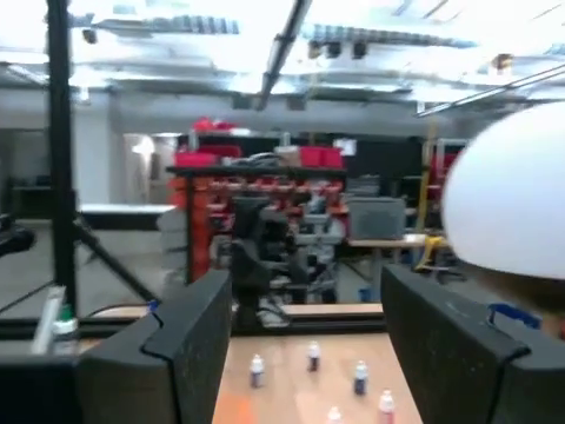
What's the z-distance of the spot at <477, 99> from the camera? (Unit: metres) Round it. 5.0
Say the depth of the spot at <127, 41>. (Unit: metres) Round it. 4.3
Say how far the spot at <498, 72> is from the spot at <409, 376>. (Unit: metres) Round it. 5.6
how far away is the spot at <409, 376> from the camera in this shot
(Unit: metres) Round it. 0.1
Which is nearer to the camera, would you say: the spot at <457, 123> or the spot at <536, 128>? spot at <536, 128>
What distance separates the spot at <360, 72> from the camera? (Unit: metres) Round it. 4.7
